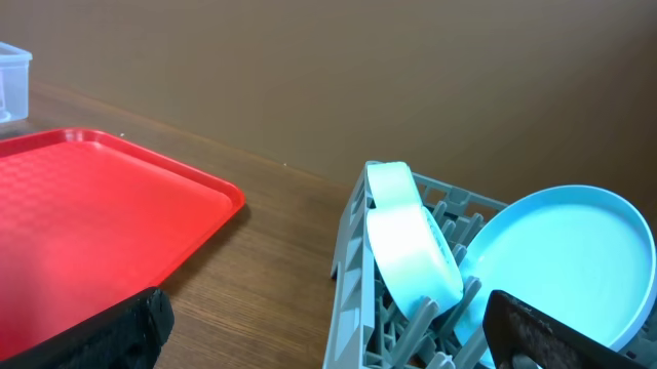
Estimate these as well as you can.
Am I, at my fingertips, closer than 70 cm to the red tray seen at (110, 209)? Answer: yes
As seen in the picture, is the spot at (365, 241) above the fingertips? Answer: yes
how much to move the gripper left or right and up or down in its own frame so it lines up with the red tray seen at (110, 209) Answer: left: 24.8 cm; down: 11.3 cm
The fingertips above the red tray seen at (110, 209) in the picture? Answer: no
